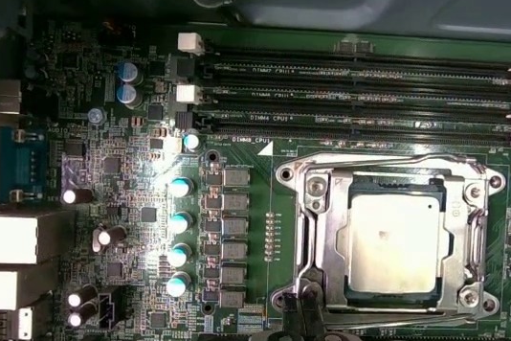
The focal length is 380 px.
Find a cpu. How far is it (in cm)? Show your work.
Location: (396, 245)
Edge pixels: (394, 194), (394, 293)
Apparent size = 293 - 194 = 99 px
True size ~ 4.3 cm
Depth = focal length * true size / apparent size = 380 * 4.3 / 99 = 16.5 cm
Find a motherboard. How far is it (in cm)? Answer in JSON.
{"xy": [121, 89], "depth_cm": 15.6}
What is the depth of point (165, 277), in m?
0.168
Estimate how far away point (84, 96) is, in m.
0.164
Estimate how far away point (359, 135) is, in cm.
16.8
